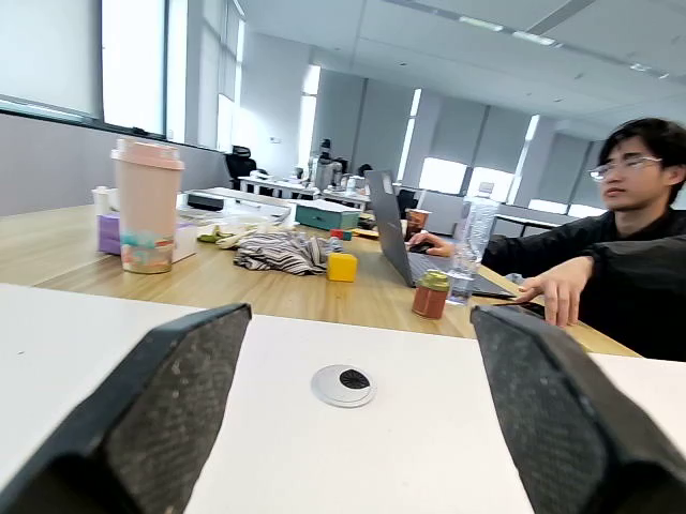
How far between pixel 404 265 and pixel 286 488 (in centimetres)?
52.3

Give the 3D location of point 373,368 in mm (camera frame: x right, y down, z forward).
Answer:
(22, 89, 332)

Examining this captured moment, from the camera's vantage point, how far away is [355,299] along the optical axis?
0.528 m

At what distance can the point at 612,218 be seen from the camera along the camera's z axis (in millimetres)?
879

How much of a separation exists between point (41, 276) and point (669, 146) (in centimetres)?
122.8

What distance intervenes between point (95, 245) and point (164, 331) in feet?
2.047

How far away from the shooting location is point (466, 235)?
0.603 metres

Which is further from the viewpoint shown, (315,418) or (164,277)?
(164,277)

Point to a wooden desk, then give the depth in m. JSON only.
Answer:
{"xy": [247, 283], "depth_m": 0.511}

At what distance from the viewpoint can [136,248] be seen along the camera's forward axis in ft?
1.518

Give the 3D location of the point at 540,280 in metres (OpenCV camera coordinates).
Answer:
(0.337, -0.004, 0.582)

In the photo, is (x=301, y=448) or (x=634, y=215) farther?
(x=634, y=215)

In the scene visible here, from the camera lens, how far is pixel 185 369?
0.216 feet

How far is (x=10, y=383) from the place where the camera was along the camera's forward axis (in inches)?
9.23

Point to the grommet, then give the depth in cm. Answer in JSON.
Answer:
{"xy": [343, 386], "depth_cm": 29.7}

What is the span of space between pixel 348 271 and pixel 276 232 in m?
0.206

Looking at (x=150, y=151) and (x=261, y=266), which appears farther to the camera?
(x=261, y=266)

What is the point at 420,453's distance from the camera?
0.790 feet

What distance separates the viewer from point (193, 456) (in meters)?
0.069
